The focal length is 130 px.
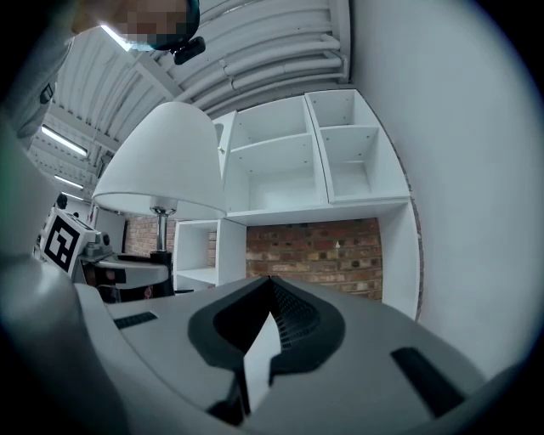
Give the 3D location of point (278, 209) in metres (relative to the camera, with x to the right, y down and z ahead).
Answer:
(0.019, -0.024, 0.430)

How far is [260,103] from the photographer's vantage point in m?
1.06

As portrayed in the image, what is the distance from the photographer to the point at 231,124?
58.9 centimetres

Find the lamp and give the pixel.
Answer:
[161,161]

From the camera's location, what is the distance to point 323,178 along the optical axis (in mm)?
408

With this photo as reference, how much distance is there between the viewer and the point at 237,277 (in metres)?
0.56

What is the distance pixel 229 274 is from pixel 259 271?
0.791 ft

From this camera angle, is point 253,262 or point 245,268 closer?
point 245,268

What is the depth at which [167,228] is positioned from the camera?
3.376 ft

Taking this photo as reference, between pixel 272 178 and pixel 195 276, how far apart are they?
63.7 cm

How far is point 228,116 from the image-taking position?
0.62m

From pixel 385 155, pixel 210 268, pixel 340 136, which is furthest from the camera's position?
pixel 210 268

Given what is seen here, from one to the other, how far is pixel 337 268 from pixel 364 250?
0.570 ft

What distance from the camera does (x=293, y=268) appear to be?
2.158 ft

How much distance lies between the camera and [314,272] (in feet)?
2.04

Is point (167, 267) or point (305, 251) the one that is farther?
point (305, 251)

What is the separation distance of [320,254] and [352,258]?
167mm

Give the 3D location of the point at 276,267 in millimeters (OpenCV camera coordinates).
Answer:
(21, 282, 685)
